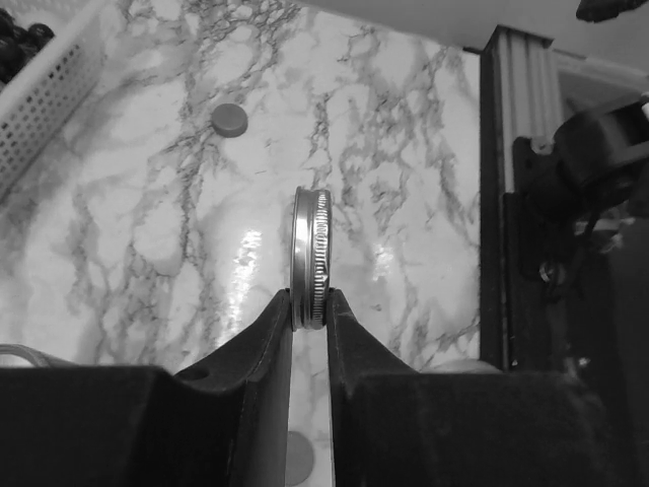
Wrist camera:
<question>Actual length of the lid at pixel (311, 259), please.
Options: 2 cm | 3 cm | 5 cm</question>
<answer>5 cm</answer>
